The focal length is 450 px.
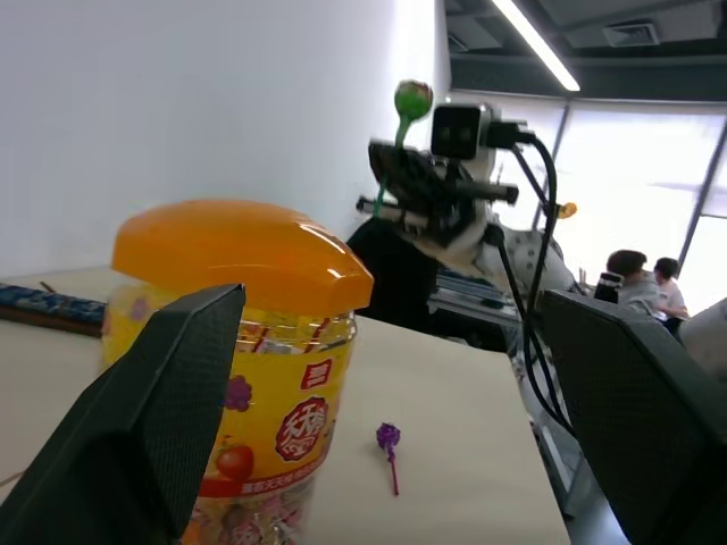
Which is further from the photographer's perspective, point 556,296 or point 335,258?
point 335,258

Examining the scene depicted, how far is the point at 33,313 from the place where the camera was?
1.700 feet

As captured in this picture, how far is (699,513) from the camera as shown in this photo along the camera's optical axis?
6.1cm

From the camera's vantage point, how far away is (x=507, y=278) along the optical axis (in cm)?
42.0

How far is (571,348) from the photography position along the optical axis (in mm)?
89

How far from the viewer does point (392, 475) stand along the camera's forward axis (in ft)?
1.305

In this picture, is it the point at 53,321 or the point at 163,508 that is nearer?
the point at 163,508

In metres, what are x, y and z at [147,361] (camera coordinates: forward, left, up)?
(0.064, 0.031, -0.013)

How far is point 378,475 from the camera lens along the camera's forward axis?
39.2cm

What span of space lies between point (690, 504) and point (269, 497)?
0.211 m

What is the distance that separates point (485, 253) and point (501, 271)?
2.4cm

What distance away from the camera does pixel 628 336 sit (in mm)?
72

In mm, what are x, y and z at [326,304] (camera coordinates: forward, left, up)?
(210, 17, -14)

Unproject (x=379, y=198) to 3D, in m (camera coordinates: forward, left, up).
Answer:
(0.361, -0.013, 0.061)

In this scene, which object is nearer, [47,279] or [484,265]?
[484,265]

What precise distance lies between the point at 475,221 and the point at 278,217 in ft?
0.697

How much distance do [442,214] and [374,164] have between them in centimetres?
7.2

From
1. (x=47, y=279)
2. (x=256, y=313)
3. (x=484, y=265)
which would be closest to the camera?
(x=256, y=313)

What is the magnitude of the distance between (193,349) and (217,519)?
0.625 ft

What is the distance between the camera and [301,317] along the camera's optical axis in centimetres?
20.7

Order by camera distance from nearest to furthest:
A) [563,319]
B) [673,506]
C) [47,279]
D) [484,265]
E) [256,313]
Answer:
[673,506], [563,319], [256,313], [484,265], [47,279]

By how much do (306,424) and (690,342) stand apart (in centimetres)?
34.8

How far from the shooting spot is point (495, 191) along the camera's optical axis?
35.2cm
